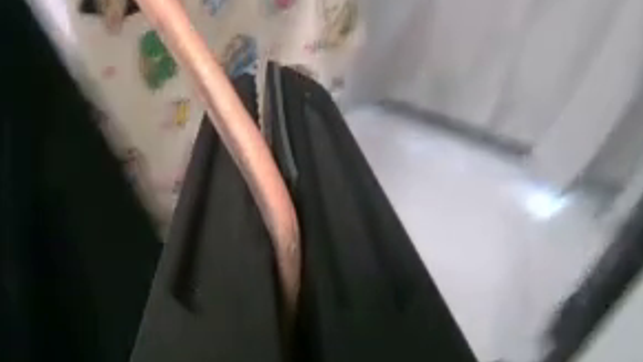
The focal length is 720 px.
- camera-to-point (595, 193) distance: 1.4 m
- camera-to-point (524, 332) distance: 1.3 m
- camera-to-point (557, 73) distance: 1.3 m
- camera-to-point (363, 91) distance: 1.5 m
